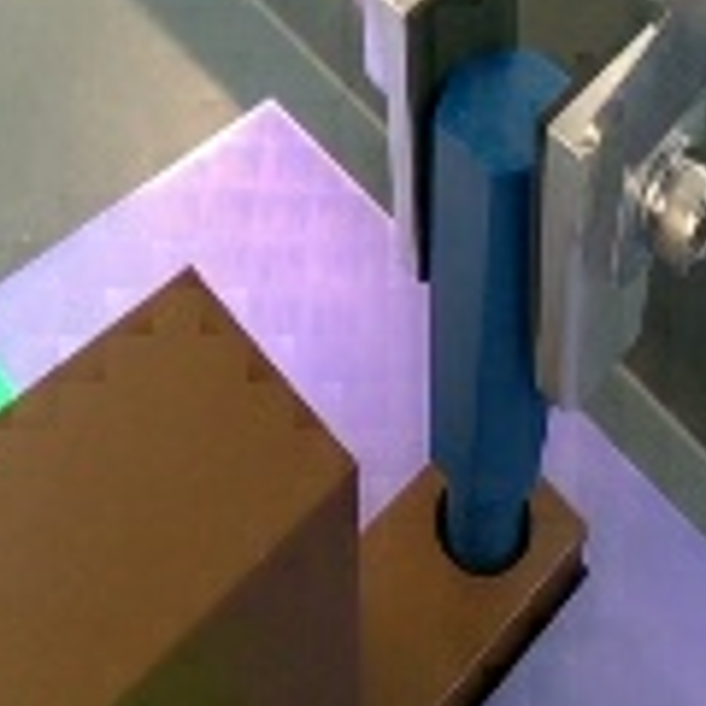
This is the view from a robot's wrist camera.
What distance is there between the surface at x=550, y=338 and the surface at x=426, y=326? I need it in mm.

85 millimetres

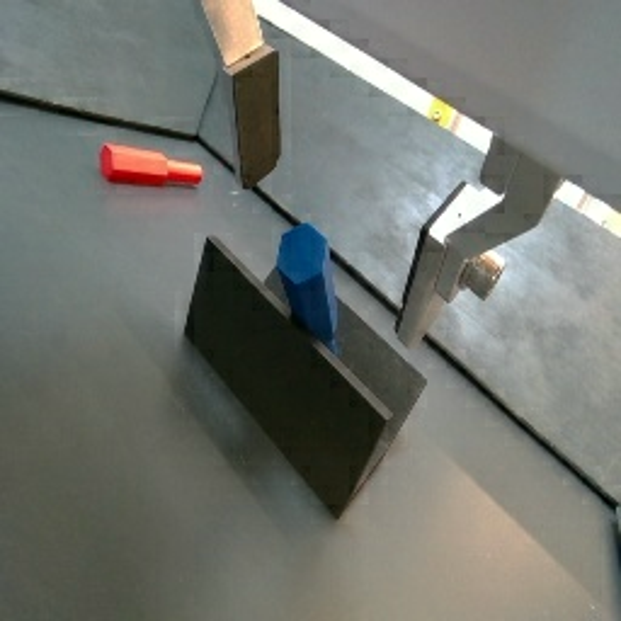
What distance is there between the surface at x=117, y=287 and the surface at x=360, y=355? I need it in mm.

153 millimetres

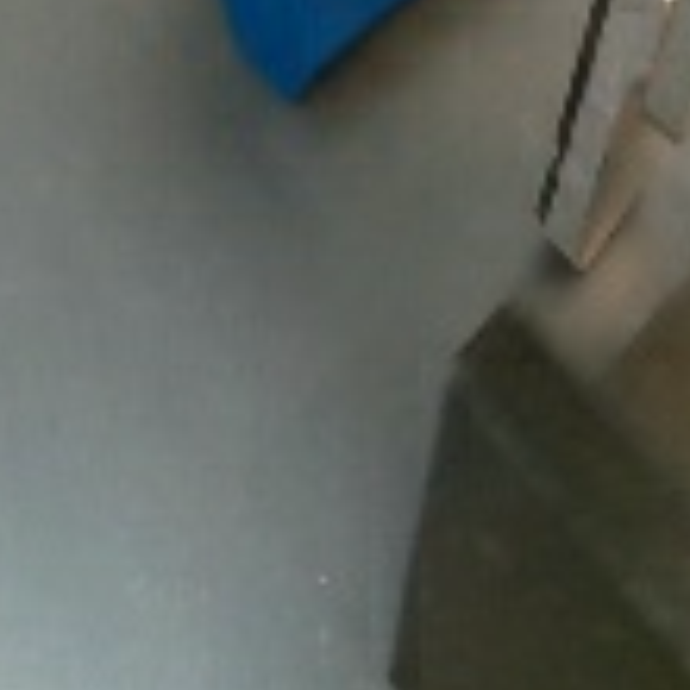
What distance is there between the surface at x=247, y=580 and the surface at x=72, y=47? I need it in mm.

70 millimetres

